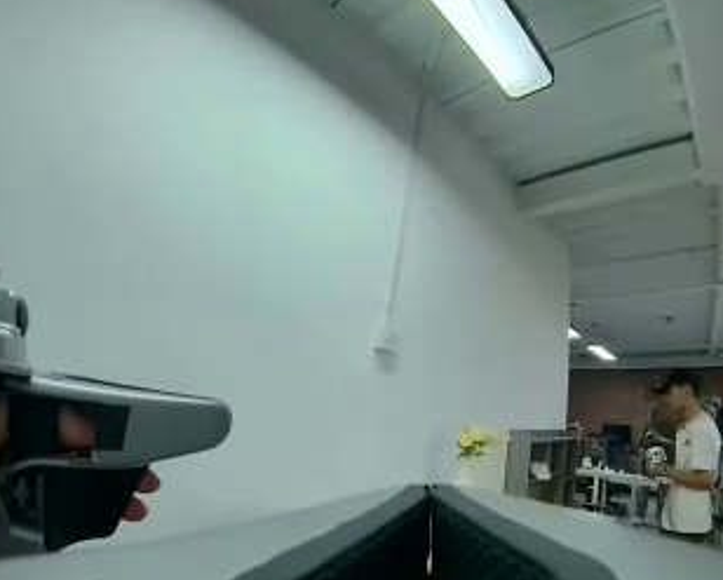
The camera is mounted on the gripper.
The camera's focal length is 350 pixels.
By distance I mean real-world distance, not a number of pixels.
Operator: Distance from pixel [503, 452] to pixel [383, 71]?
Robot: Approximately 1.97 m.
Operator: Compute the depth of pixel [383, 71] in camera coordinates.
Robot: Approximately 1.41 m.
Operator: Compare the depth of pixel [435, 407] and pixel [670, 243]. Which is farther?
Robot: Pixel [670, 243] is farther.
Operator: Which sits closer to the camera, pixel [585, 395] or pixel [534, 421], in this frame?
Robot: Pixel [534, 421] is closer.
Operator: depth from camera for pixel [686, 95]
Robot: Approximately 1.08 m.
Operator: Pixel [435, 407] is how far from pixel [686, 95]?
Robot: About 1.83 m, straight-line.
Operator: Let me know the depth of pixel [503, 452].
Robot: 1.70 m or so.
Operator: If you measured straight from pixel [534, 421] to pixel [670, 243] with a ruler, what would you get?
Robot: Close to 1.95 m.
